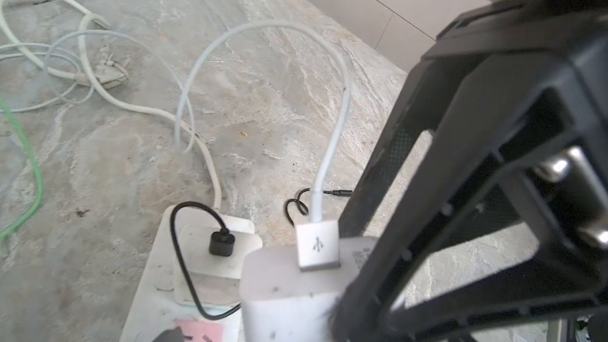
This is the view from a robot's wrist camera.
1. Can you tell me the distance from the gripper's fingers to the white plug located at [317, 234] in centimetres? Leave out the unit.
2.8
